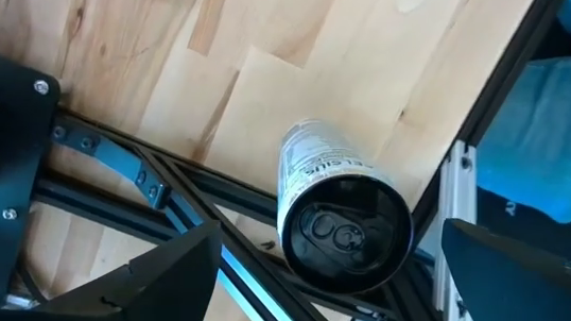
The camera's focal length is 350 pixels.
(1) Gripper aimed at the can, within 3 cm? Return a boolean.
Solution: True
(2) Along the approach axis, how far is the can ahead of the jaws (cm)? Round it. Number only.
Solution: 3
